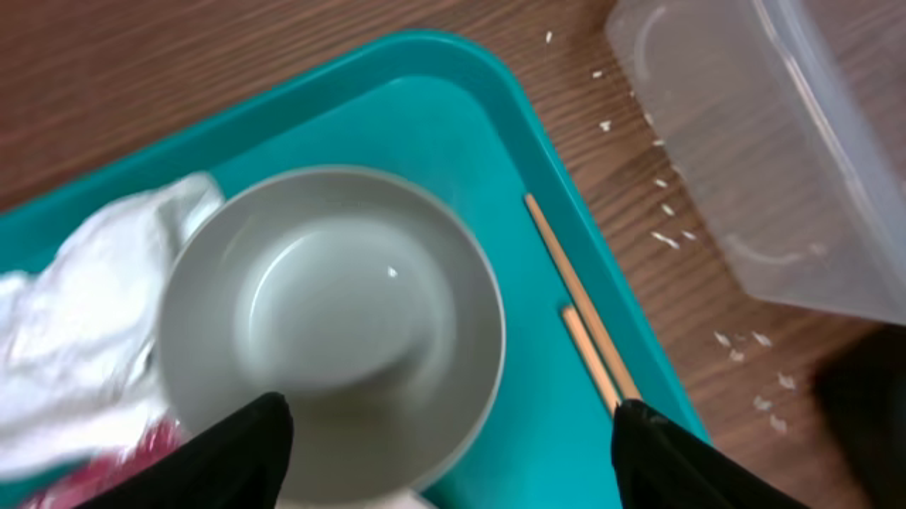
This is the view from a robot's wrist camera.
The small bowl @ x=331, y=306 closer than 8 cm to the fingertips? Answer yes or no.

No.

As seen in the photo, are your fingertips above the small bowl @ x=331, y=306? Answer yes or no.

No.

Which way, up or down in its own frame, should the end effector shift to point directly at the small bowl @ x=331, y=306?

Down.

